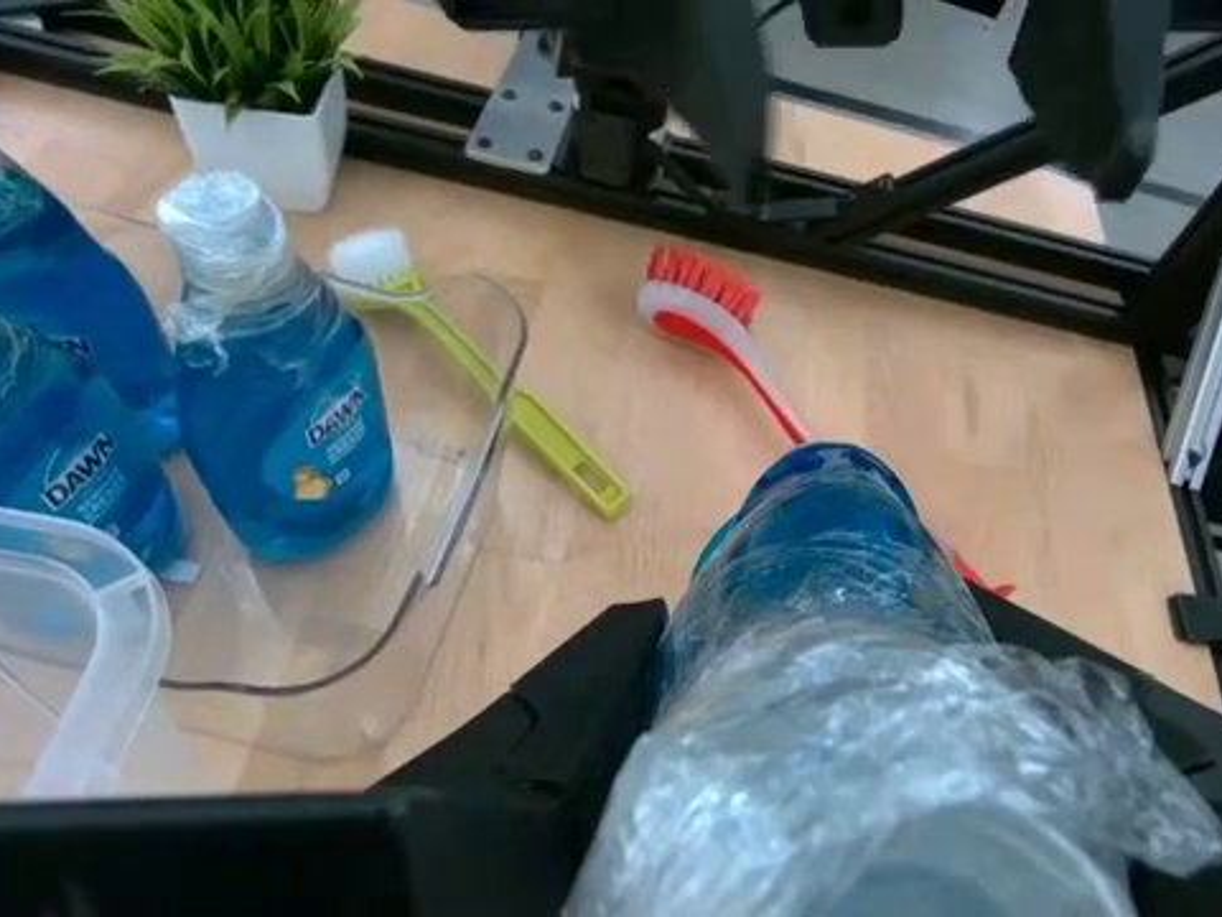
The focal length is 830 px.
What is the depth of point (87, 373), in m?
0.267
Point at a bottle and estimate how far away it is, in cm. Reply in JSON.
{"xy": [283, 416], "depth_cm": 27.4}
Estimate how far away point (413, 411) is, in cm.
39.7
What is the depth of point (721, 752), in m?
0.055
